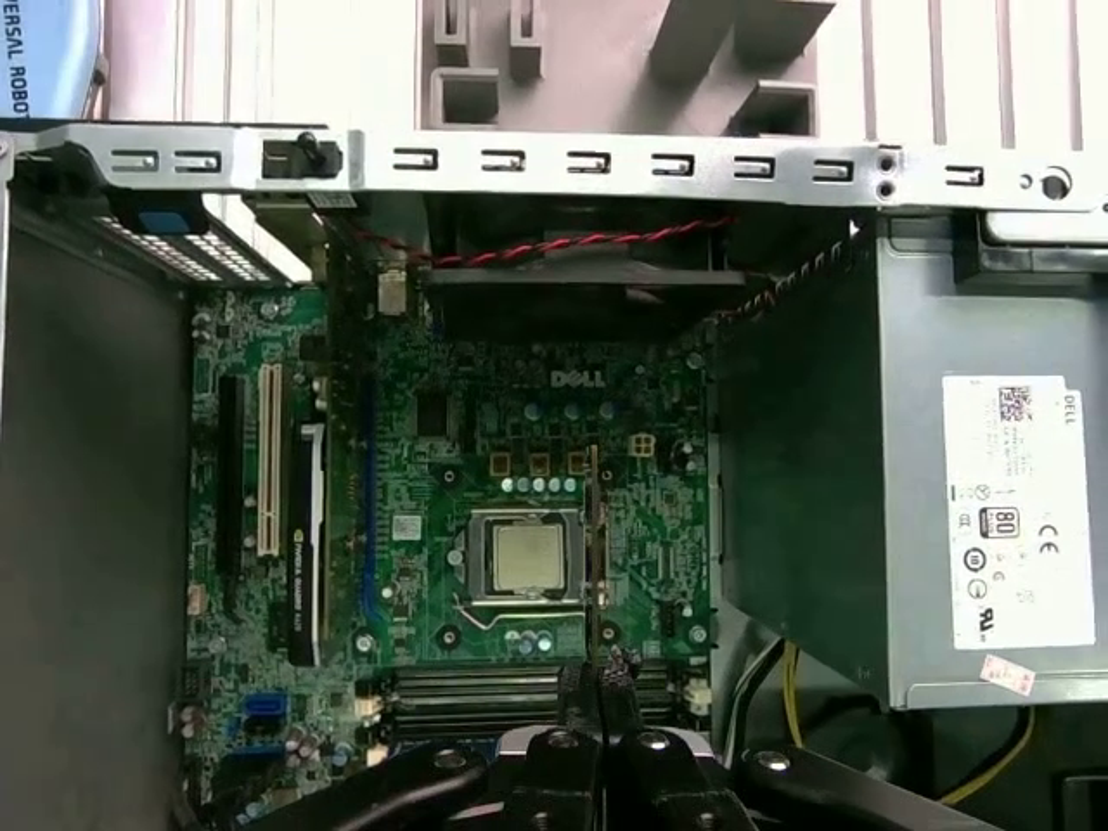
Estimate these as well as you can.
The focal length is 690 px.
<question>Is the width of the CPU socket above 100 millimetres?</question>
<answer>no</answer>
